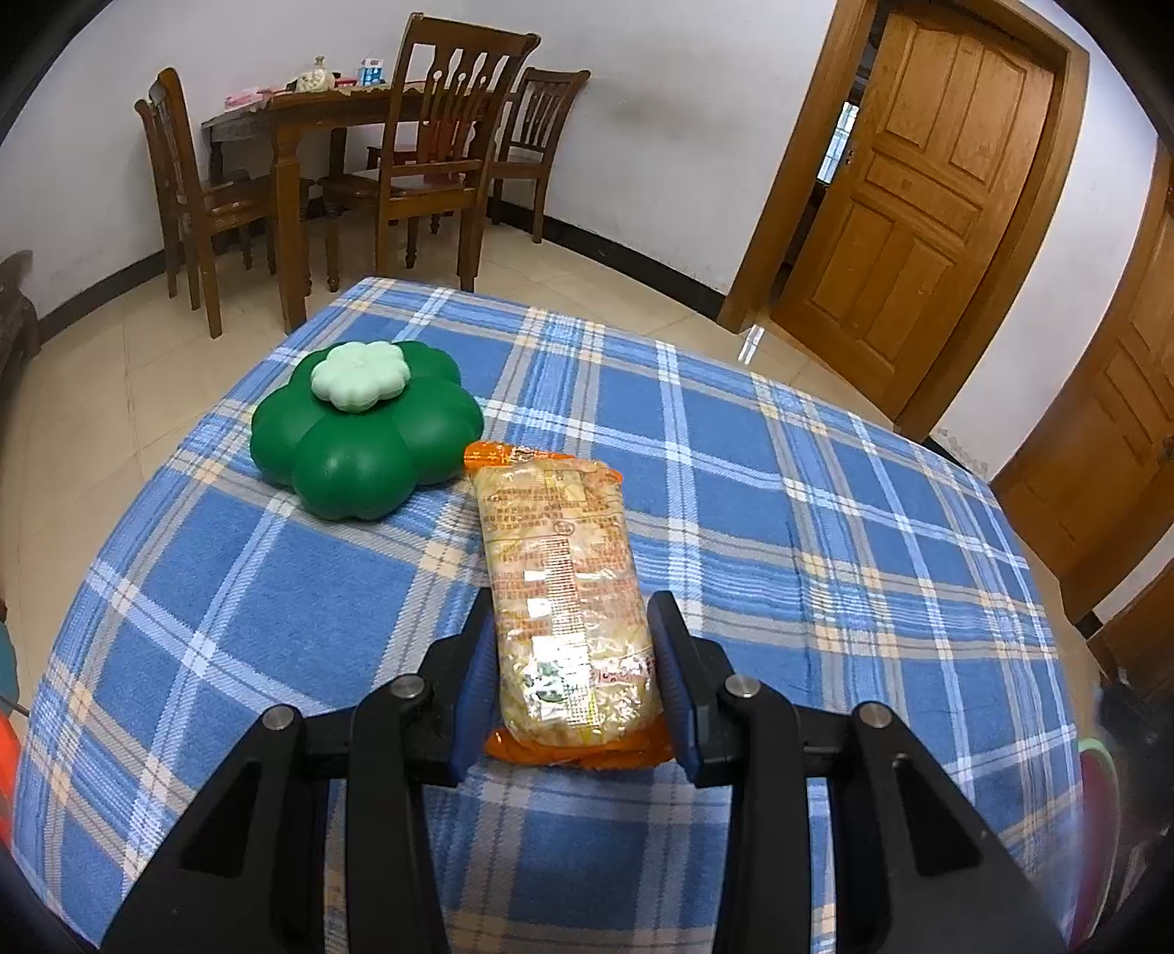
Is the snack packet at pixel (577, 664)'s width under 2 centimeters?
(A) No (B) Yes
A
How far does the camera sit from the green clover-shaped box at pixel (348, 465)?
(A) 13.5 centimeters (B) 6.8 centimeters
A
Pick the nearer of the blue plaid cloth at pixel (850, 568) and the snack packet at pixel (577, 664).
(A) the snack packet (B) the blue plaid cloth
A
